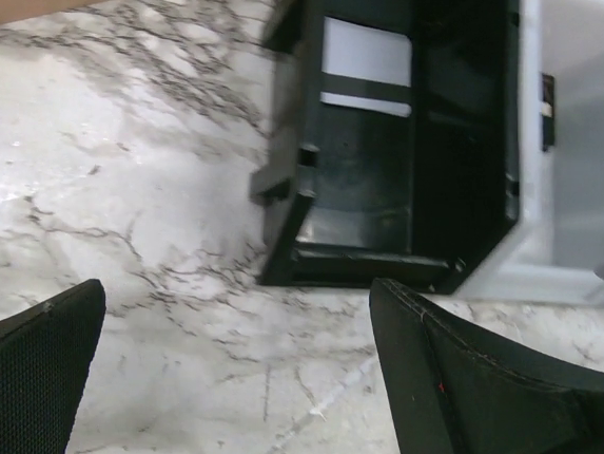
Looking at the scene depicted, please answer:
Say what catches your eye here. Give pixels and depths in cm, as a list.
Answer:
- black bin (356, 184): 29.2 cm

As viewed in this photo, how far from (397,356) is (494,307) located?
229mm

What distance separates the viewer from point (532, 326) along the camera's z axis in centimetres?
33.8

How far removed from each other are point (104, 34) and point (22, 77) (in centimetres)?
5.0

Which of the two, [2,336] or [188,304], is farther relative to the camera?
[188,304]

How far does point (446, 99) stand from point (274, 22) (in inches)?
4.42

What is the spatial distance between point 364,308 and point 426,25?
184 millimetres

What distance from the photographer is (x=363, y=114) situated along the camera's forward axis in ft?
0.97

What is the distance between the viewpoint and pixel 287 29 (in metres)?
0.25

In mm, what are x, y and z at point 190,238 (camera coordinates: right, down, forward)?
(-63, 6, 251)

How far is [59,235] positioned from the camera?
0.23 meters

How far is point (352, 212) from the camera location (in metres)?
0.29

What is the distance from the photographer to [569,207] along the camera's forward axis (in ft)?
1.11

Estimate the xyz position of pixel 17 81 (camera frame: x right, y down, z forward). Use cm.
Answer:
(-14.8, -7.5, 22.3)

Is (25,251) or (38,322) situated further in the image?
(25,251)

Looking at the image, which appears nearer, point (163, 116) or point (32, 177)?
point (32, 177)

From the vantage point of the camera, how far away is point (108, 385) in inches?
9.01

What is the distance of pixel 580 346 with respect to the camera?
1.161ft
